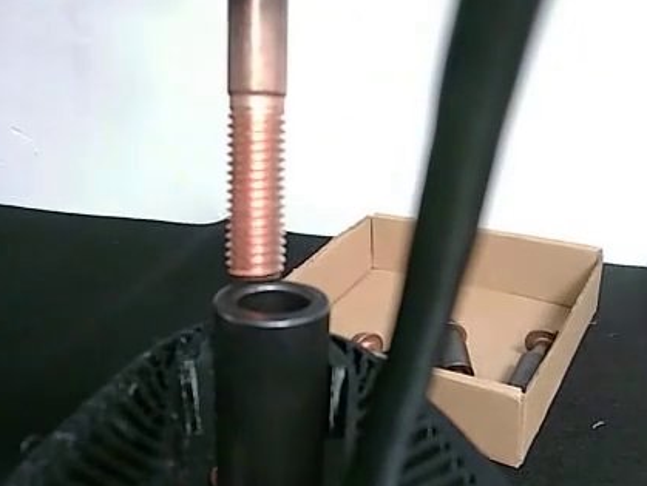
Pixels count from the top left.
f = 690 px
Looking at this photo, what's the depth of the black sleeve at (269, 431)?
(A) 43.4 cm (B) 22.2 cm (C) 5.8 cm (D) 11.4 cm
(D)
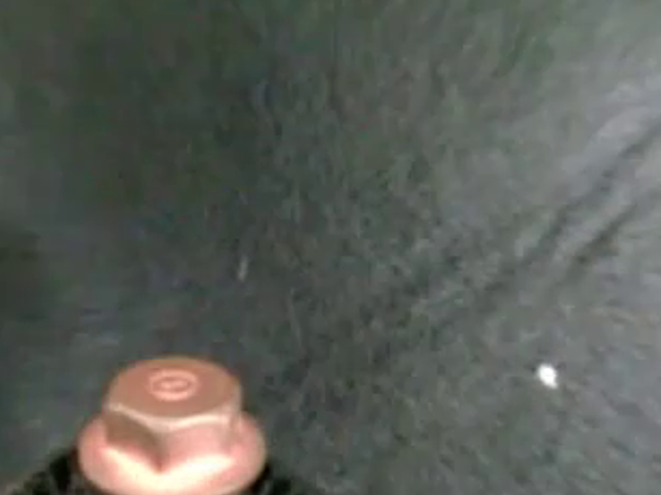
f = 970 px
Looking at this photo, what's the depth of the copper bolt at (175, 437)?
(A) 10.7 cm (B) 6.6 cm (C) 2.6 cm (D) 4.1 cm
(A)
